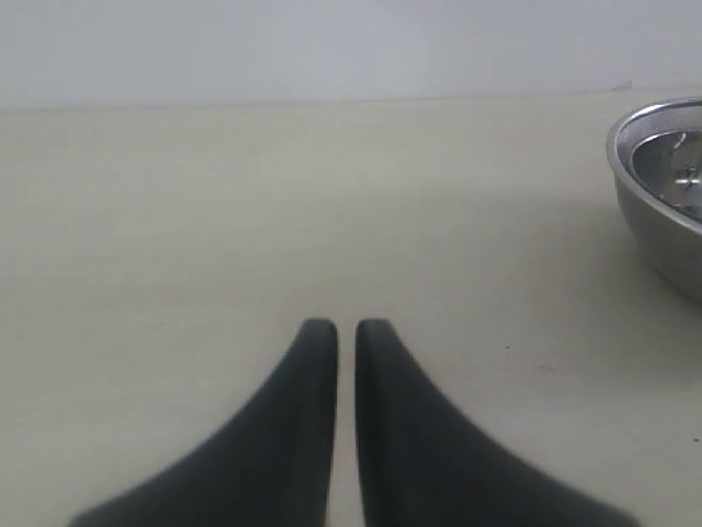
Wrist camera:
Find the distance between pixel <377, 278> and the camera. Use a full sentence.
The depth of pixel <377, 278> is 44.0 cm.
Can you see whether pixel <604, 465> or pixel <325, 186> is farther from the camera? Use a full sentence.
Of pixel <604, 465> and pixel <325, 186>, the camera is farther from pixel <325, 186>.
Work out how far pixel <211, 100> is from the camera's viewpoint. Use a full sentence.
As far as I can tell, pixel <211, 100> is 65.4 cm from the camera.
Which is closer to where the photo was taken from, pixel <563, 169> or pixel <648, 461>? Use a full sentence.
Checking pixel <563, 169> against pixel <648, 461>, the one with less depth is pixel <648, 461>.
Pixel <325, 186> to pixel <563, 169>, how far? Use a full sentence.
The distance separating pixel <325, 186> and pixel <563, 169> is roughly 20.5 cm.
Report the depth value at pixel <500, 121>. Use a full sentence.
From where the picture was taken, pixel <500, 121> is about 63.5 cm away.
